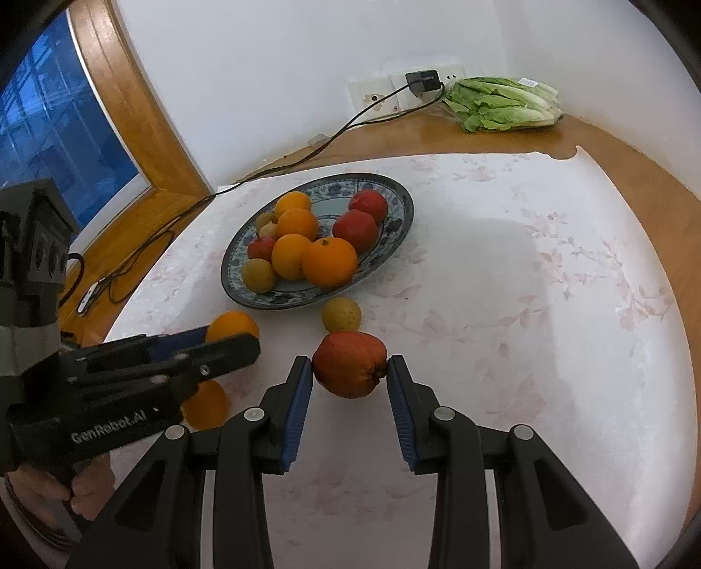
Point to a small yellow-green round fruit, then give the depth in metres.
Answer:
(341,314), 0.154 metres

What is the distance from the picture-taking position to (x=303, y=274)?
190 millimetres

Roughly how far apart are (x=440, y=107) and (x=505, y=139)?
0.406 ft

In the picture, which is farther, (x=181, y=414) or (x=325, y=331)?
(x=325, y=331)

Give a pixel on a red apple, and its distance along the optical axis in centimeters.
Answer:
(349,370), 10.9 centimeters

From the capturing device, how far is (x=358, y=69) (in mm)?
381

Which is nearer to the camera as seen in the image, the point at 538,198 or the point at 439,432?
the point at 439,432

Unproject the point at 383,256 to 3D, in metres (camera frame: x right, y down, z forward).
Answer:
(0.022, -0.025, 0.177)

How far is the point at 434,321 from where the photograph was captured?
0.497 feet

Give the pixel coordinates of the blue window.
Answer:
(40,131)

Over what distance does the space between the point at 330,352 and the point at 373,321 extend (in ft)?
0.190

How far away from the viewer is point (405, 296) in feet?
0.558

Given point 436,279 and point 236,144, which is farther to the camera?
point 236,144

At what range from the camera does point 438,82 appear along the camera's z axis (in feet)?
1.183

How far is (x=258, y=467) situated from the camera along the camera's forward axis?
62 mm

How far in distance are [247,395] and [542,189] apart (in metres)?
0.298

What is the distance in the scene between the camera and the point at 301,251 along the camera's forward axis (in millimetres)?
184

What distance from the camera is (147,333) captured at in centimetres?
23.6

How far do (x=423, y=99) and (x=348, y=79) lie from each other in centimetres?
16.3

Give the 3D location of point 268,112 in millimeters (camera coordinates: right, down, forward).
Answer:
(-152, -340, 403)
